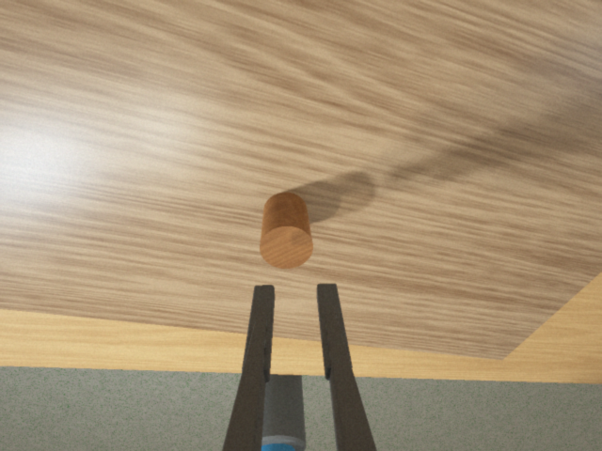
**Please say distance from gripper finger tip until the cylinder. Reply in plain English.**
The cylinder sits 3.6 centimeters from the gripper's fingertips.

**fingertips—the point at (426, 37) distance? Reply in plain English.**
The straight-line distance between the gripper tips and the point at (426, 37) is 14.9 centimeters.

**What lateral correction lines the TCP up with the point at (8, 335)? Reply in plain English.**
The off-center distance of the point at (8, 335) from the gripper centerline is 26.7 centimeters to the left.

